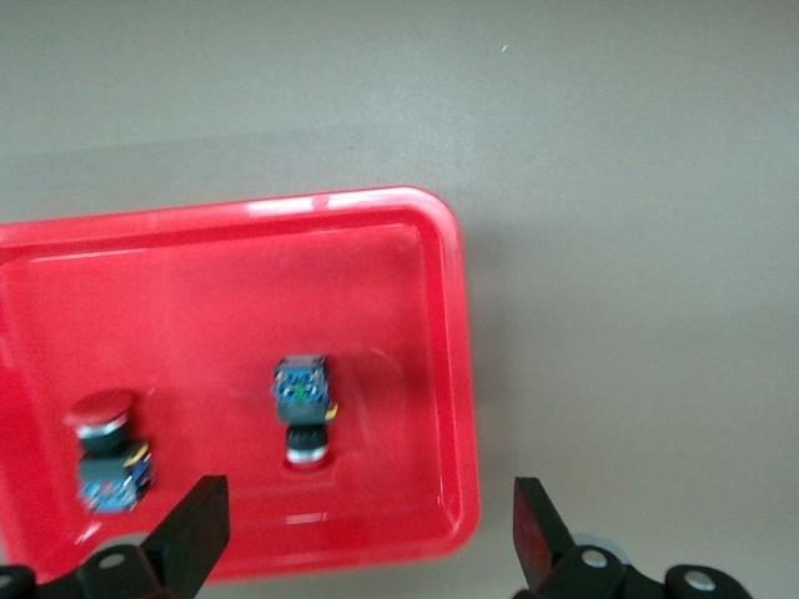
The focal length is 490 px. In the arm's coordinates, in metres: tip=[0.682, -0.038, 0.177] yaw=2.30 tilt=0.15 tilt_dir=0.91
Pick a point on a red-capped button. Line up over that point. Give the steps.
Red-capped button: pixel (98, 408)
Where the gripper would land: (381, 333)
Offset right in the image ≈ -0.194 m
Offset up in the image ≈ -0.043 m
Image right, in the arm's axes = (cos(yaw), sin(yaw)) = (cos(2.30), sin(2.30)) = (-0.666, 0.746)
Image up, in the arm's axes = (-sin(yaw), cos(yaw)) = (-0.746, -0.666)
Move = offset right × image right + offset up × image up = -0.194 × (-0.666, 0.746) + (-0.043) × (-0.746, -0.666) = (0.161, -0.116) m
Goal = tip + move = (0.682, -0.038) + (0.161, -0.116) = (0.843, -0.154) m
Distance to move = √(0.161² + (-0.116)²) = 0.198 m
Lined up to begin with (within 0.02 m)? 0.198 ≥ 0.02, so no
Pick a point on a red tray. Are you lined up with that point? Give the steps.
Red tray: pixel (179, 305)
Where the gripper would land: (381, 333)
Offset right in the image ≈ -0.139 m
Offset up in the image ≈ 0.023 m
Image right, in the arm's axes = (cos(yaw), sin(yaw)) = (cos(2.30), sin(2.30)) = (-0.666, 0.746)
Image up, in the arm's axes = (-sin(yaw), cos(yaw)) = (-0.746, -0.666)
Move = offset right × image right + offset up × image up = -0.139 × (-0.666, 0.746) + 0.023 × (-0.746, -0.666) = (0.075, -0.119) m
Goal = tip + move = (0.682, -0.038) + (0.075, -0.119) = (0.757, -0.157) m
Distance to move = √(0.075² + (-0.119)²) = 0.141 m
Lined up (within 0.02 m)? 0.141 ≥ 0.02, so no
